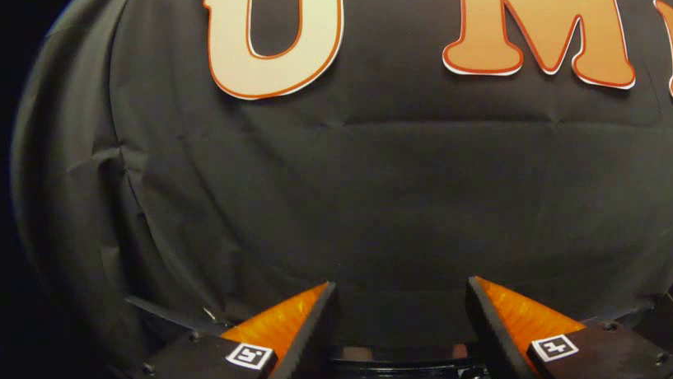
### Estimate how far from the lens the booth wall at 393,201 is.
42 cm

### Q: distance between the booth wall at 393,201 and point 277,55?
33 cm

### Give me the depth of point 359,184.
43 cm

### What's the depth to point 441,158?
37 cm

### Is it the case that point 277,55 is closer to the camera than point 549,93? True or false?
False

